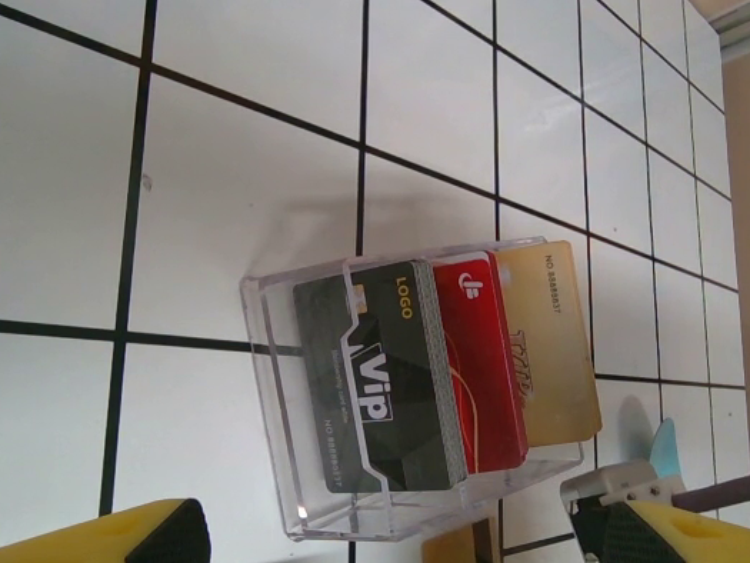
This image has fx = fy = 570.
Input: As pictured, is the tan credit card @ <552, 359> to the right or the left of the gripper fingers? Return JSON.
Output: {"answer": "right"}
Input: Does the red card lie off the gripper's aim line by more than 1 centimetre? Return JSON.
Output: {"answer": true}
